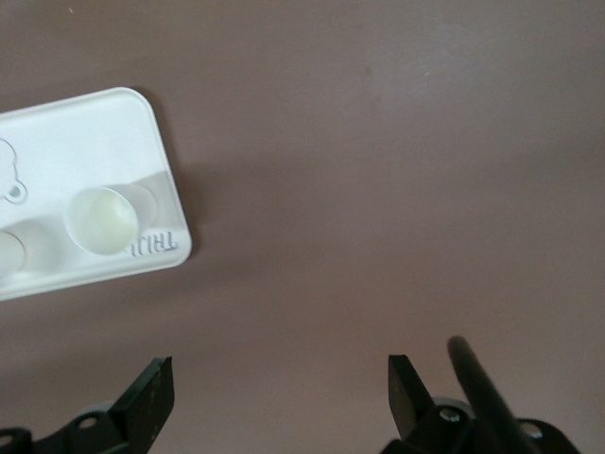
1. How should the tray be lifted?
Keep it level, gripping the edges.
2. Relative to the camera, is the surface at (115,427) nearer than the surface at (286,159)?
Yes
3. which of the surface at (102,380) and the tray @ (85,143) does the camera see from farther away
The surface at (102,380)
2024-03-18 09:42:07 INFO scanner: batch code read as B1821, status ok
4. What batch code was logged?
The logged batch code was B1821.
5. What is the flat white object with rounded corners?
It is a white tray with a printed design.
6. If I'm looking through this camera, how far away is the surface at (59,141)?
Roughly 435 millimetres
7. Compute the depth of the cup @ (103,218) in camera coordinates.
Roughly 430 millimetres
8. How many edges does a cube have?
Twelve edges
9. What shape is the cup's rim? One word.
Round
